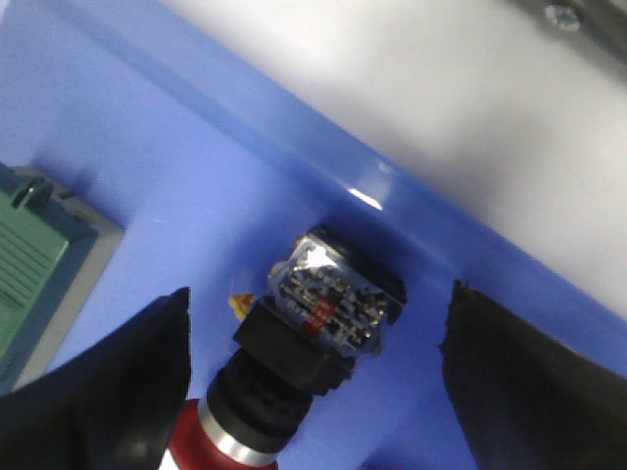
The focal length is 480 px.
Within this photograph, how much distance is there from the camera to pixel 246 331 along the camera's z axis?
136mm

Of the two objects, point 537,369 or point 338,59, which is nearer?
point 537,369

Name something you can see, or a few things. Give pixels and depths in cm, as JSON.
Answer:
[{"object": "button", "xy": [295, 367], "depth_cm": 13.5}, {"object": "blue tray", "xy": [148, 158], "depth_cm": 17.1}]

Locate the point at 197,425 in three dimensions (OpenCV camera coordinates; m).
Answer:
(-0.035, 0.064, 0.146)

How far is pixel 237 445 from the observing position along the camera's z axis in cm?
13.8

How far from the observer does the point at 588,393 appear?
2.75 inches

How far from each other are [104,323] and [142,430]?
101 mm

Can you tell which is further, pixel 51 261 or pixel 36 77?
pixel 36 77

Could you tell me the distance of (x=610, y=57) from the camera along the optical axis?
143mm

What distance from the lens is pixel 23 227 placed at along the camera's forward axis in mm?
149

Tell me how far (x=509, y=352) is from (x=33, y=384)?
0.079 metres

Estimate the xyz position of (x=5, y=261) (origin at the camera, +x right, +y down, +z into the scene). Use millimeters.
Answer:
(-96, 15, 151)

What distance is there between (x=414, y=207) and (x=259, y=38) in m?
0.082

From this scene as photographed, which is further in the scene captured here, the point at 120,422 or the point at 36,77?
the point at 36,77

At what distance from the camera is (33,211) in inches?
5.90

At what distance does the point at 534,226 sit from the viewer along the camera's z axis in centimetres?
15.0

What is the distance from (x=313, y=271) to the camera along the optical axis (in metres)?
0.132

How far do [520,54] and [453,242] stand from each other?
67 millimetres
